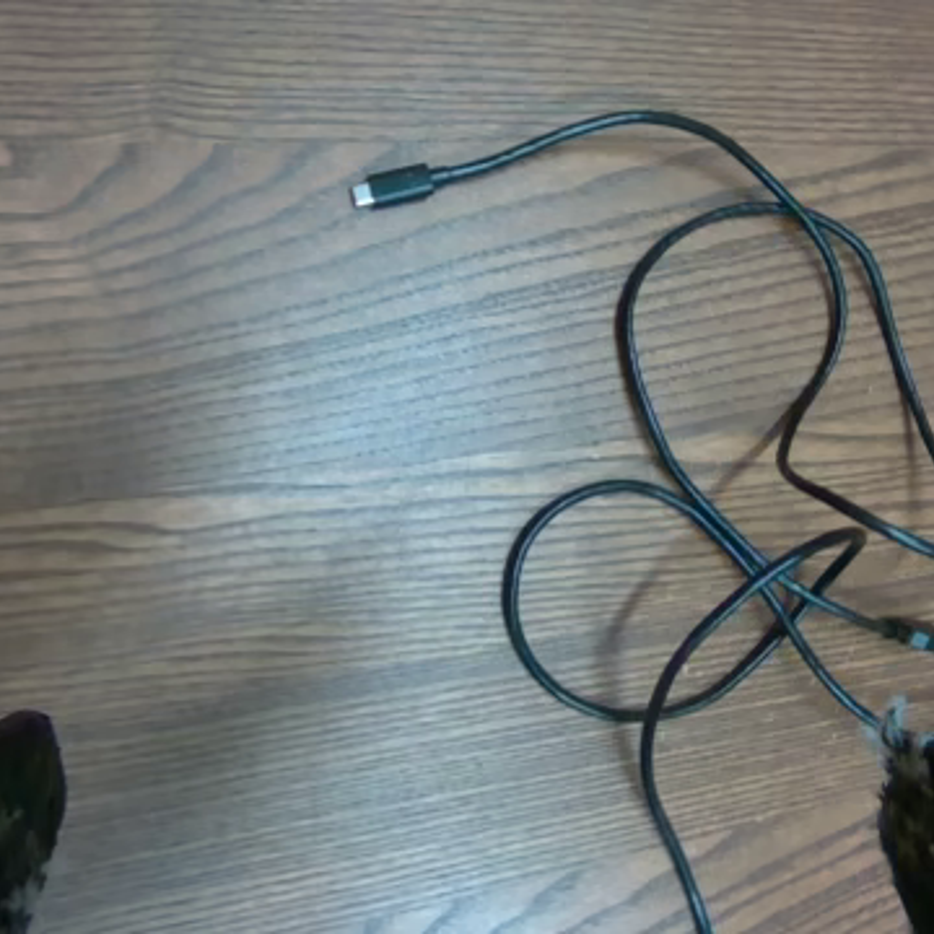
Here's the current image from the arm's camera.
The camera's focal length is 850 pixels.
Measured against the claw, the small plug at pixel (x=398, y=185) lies left.
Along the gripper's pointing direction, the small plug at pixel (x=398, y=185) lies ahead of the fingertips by 25 cm.
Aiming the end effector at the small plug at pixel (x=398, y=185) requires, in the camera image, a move up.
